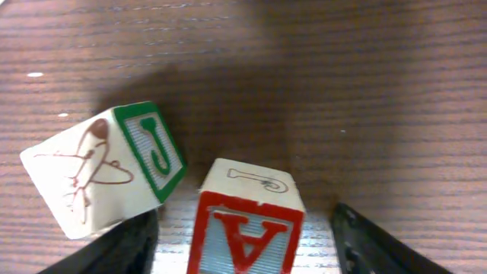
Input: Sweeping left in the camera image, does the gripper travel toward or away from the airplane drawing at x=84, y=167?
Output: Toward.
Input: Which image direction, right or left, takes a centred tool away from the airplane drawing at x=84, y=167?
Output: Right.
